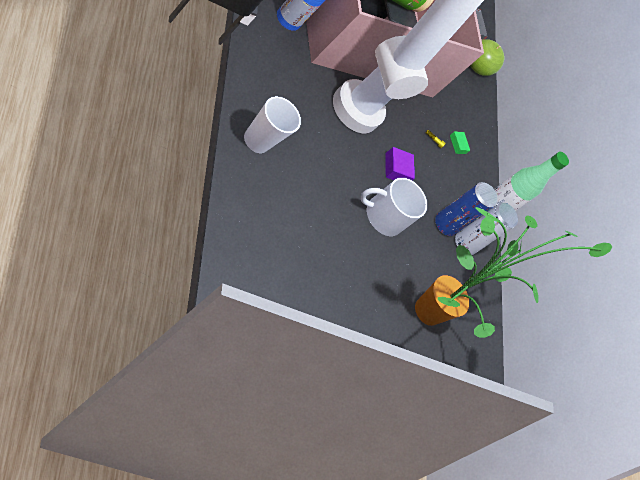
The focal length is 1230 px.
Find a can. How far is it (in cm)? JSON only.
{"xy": [466, 209], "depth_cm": 233.0}
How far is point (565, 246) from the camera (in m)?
2.783
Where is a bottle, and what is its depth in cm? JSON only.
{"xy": [529, 181], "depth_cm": 236.9}
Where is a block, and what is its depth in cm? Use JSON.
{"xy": [459, 142], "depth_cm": 252.3}
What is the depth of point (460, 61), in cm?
246.1
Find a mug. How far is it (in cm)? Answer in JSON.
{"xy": [395, 206], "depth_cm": 225.1}
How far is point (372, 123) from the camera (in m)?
2.379
